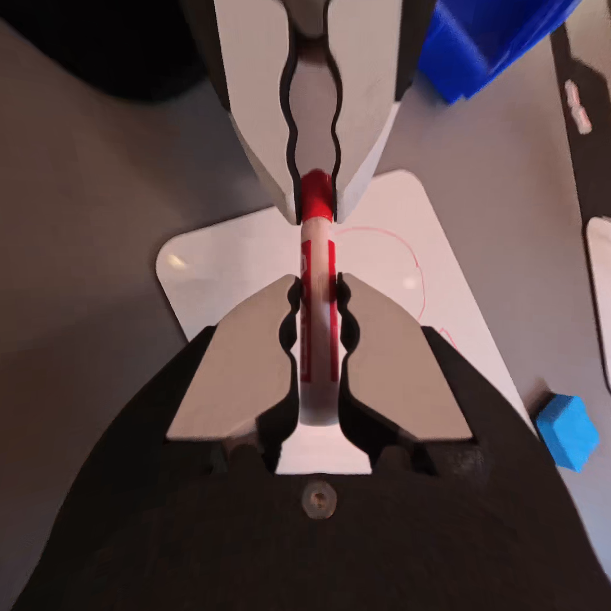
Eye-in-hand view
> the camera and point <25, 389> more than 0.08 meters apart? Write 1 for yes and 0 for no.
1
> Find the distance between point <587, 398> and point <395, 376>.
approximately 0.372 meters
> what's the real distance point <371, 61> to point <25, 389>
approximately 0.217 meters
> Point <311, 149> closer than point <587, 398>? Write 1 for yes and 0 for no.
1
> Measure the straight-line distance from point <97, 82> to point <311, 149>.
approximately 0.142 meters
